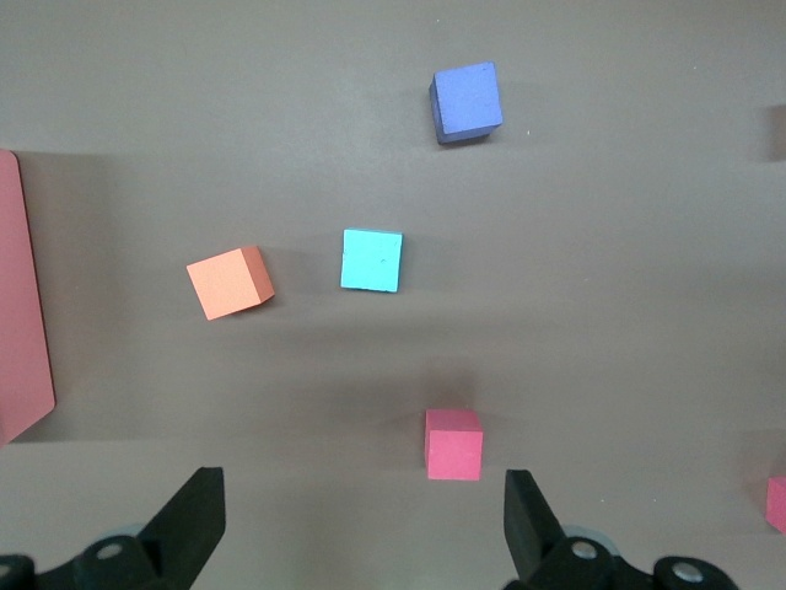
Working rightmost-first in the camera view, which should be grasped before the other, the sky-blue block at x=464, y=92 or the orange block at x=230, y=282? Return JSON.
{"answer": "the sky-blue block"}

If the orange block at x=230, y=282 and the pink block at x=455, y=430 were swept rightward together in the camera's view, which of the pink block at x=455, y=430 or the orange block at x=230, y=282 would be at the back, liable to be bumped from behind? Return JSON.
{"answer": "the orange block"}

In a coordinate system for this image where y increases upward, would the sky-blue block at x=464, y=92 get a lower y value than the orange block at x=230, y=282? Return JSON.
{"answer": "no"}

